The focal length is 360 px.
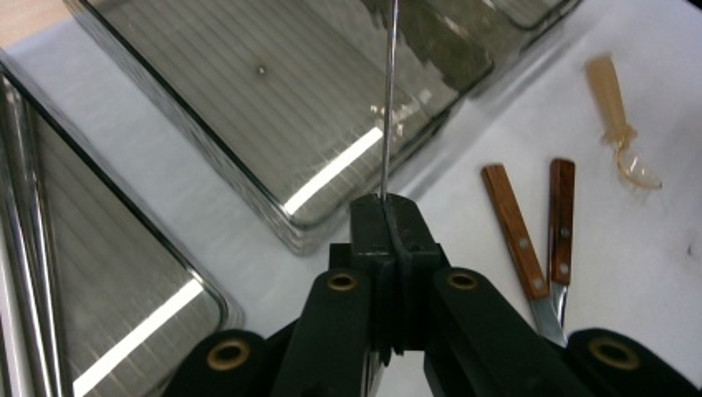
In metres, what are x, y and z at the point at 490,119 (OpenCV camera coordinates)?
(0.113, -0.064, 0.291)

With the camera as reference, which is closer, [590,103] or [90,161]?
[90,161]

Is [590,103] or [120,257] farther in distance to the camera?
[590,103]

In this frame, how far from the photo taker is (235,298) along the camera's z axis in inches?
8.60

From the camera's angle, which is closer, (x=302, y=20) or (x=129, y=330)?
(x=129, y=330)

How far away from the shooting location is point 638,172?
11.53 inches

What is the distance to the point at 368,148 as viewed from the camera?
26.5 centimetres

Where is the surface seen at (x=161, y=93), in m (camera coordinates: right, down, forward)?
(-0.107, -0.059, 0.201)

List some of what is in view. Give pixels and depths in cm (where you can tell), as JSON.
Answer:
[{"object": "translucent plastic spoon", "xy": [620, 133], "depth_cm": 29.4}, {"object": "thin metal rod", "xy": [388, 100]}]

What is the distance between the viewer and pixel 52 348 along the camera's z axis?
0.636 feet

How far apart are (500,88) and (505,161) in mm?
69

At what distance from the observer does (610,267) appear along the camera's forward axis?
0.854 ft

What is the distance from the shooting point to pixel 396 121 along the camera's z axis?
27.4cm

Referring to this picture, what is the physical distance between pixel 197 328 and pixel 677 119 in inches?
16.69

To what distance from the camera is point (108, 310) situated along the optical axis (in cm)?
20.5

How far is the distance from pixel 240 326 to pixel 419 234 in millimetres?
165

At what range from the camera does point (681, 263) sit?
0.269m

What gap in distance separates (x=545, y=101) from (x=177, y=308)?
320mm
